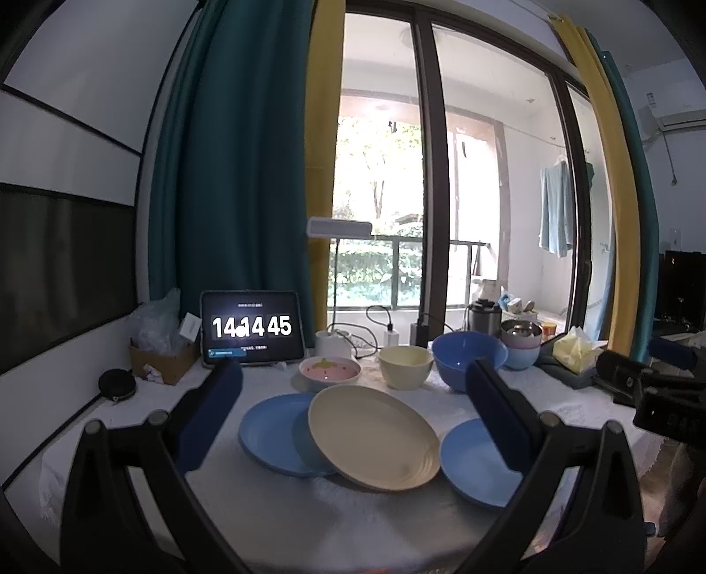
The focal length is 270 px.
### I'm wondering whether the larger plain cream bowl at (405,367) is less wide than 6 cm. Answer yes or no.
No

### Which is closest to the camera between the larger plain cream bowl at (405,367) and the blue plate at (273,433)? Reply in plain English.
Of the larger plain cream bowl at (405,367) and the blue plate at (273,433), the lower depth value goes to the blue plate.

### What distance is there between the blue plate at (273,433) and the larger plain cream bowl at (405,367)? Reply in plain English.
From the blue plate at (273,433) to the larger plain cream bowl at (405,367) it is 27.0 cm.

